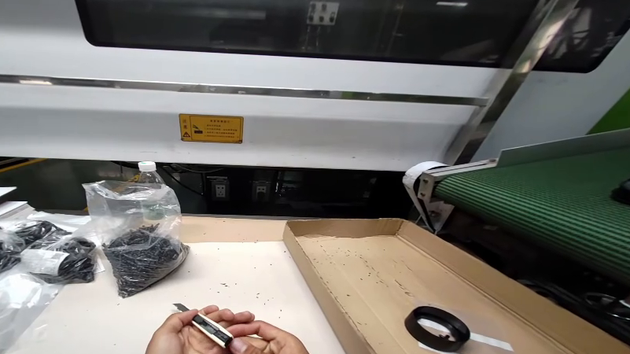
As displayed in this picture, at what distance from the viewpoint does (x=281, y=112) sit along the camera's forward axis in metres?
0.59

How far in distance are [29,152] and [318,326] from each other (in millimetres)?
865

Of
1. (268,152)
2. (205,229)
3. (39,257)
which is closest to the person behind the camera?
(39,257)

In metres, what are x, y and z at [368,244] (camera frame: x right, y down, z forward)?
(0.129, 0.216, 0.626)

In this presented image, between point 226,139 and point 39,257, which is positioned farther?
point 226,139

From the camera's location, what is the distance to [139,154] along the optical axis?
0.59 metres

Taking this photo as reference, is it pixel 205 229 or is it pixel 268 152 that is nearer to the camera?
pixel 205 229

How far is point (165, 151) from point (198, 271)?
40.7 centimetres

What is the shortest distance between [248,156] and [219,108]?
0.523 feet

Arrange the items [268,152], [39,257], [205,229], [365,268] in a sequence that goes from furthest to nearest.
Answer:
[268,152] → [205,229] → [365,268] → [39,257]

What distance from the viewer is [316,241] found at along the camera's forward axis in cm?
59.0

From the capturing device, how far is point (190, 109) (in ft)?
1.82

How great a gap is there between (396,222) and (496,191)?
0.24 meters

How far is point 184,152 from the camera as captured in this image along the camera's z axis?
1.961 ft

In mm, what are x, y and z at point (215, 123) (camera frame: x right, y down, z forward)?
(-232, -168, 587)

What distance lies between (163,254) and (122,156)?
0.42 m

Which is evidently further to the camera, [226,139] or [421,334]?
[226,139]

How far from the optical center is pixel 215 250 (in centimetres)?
48.7

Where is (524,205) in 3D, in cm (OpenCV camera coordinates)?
(28.6, 6.1, 43.0)

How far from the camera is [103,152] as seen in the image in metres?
0.57

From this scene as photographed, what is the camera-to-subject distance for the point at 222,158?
635mm

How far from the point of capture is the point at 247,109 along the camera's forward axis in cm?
57.9

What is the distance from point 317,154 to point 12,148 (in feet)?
2.60
